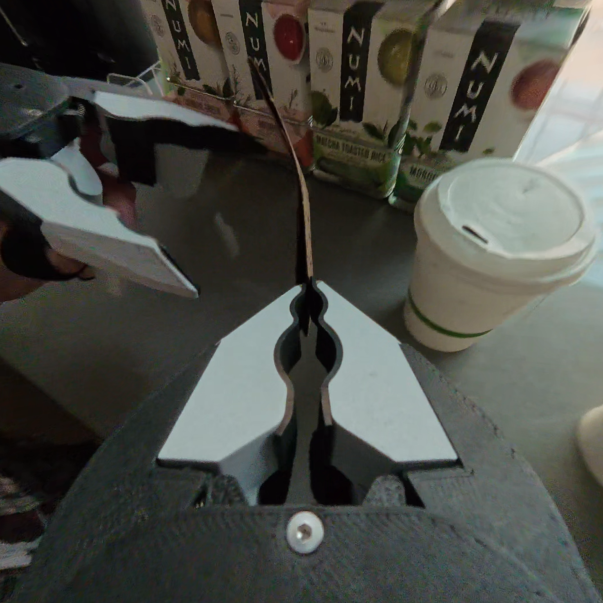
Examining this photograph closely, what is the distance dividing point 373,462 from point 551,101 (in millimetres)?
564

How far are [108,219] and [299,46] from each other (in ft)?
0.772

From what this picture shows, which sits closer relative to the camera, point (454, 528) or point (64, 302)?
point (454, 528)

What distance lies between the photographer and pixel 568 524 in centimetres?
17.9

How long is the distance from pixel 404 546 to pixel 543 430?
22.8cm

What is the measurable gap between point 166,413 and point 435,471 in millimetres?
60

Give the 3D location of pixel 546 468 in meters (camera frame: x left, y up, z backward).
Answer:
(-0.159, -0.109, -0.196)

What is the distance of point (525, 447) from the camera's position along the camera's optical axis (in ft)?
0.668

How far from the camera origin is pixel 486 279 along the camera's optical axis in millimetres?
151

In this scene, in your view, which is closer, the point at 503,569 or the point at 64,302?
the point at 503,569

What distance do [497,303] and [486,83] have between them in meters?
0.155

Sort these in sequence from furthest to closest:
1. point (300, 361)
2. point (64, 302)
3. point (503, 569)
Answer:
point (64, 302)
point (300, 361)
point (503, 569)

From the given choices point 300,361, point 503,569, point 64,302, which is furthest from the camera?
point 64,302

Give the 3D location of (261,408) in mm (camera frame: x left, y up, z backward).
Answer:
(9, -25, -73)

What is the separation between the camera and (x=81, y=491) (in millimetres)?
58

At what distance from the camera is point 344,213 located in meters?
0.336

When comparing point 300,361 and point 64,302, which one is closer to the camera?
point 300,361

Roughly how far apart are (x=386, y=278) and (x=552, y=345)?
138 mm

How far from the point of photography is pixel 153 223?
0.347 meters

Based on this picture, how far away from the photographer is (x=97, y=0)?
0.449 meters

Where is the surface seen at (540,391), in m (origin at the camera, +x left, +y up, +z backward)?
(-0.175, -0.066, -0.223)

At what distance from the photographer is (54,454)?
28.2 cm

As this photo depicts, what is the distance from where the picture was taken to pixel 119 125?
18.7 centimetres
